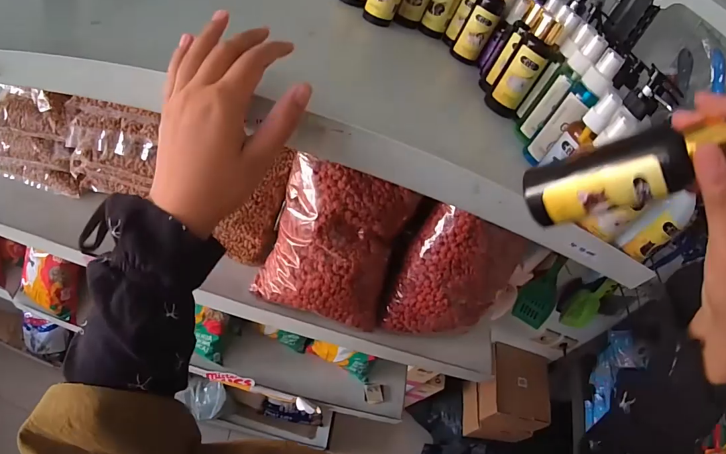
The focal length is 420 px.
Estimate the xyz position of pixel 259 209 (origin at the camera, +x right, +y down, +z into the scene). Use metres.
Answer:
(-0.130, -0.023, 0.516)

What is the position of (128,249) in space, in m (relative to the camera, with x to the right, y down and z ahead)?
(-0.137, 0.010, 0.217)

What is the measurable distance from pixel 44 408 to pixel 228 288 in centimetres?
30.9

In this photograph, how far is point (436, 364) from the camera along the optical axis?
1.988 ft

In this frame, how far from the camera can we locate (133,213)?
8.74 inches

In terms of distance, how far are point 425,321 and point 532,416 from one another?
0.981 metres

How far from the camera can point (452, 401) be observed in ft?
4.398

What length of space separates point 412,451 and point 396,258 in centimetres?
115.3

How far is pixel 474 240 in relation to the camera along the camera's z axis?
49.6cm

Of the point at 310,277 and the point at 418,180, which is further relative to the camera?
the point at 310,277

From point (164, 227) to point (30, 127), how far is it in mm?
389

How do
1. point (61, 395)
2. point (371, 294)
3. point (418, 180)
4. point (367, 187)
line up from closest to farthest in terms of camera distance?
1. point (61, 395)
2. point (418, 180)
3. point (367, 187)
4. point (371, 294)

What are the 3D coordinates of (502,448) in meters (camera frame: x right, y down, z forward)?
(0.514, 0.737, 1.233)

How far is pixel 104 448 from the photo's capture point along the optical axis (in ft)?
0.674

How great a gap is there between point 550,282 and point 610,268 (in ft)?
2.027

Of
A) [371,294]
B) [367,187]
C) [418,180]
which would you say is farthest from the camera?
[371,294]

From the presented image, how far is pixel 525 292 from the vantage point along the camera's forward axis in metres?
0.960

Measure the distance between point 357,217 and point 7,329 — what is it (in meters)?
1.251

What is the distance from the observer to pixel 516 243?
1.719 ft

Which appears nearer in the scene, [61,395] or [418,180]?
[61,395]

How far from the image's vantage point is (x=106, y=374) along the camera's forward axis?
22.4 cm

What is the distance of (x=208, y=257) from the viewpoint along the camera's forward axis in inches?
10.27
